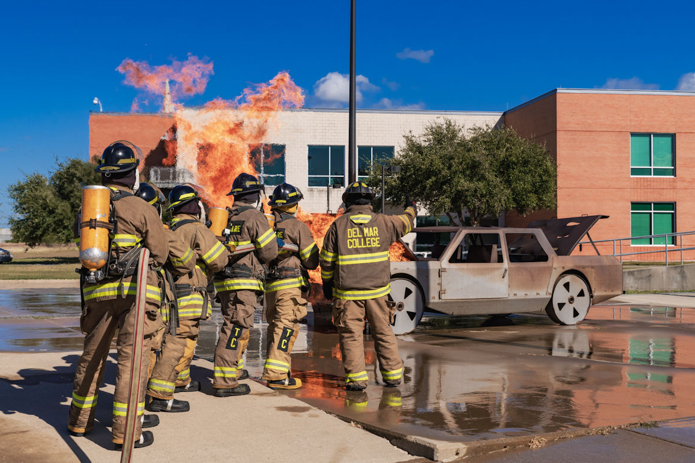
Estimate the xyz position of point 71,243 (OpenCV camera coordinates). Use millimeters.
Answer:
(-20787, 892, 49445)

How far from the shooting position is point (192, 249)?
540 cm

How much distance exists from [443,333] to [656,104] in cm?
2750

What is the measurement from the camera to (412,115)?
117ft

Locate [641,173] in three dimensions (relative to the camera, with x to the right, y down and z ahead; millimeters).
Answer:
(14805, -2902, 32975)

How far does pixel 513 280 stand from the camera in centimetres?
1028

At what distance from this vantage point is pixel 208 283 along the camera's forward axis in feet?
19.9

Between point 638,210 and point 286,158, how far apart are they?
59.8 ft

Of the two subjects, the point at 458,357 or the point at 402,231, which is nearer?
the point at 402,231

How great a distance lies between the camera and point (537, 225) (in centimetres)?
1190

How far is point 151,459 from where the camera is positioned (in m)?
3.99

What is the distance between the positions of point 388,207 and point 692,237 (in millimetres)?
15106

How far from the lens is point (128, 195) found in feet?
14.5

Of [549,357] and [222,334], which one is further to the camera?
[549,357]

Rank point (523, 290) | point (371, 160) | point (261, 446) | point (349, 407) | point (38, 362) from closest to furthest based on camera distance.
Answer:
point (261, 446)
point (349, 407)
point (38, 362)
point (523, 290)
point (371, 160)

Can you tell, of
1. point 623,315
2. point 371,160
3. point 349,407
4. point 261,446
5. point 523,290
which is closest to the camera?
point 261,446

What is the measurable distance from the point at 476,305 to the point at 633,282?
11.0m

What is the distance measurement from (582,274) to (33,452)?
9.12 metres

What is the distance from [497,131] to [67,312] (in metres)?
22.1

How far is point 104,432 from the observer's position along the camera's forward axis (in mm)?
4549

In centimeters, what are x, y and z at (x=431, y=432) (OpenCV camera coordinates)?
(57, 137, 446)

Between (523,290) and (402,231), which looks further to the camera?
(523,290)

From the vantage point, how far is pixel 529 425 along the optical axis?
472cm
